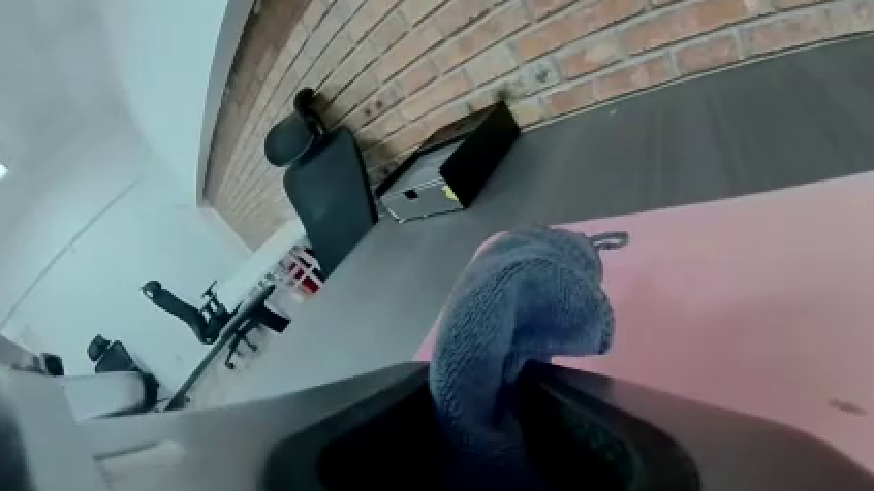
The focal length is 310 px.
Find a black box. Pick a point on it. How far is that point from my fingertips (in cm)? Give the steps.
Where the fingertips would meet: at (464, 355), depth ≈ 10.7 cm
Black box: at (451, 168), depth ≈ 48.5 cm
Ahead = object depth - fingertip depth = 48.5 - 10.7 = 37.8 cm
Right of the fingertips ≈ -4.3 cm
Down from the fingertips ≈ -11.7 cm
Distance = sqrt(ahead^2 + right^2 + down^2) = sqrt(37.8^2 + (-4.3)^2 + (-11.7)^2) = 39.8 cm
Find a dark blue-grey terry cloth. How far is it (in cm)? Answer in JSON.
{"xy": [529, 300], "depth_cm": 9.7}
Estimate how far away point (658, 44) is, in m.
0.430
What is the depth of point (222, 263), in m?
3.080
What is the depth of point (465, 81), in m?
0.637
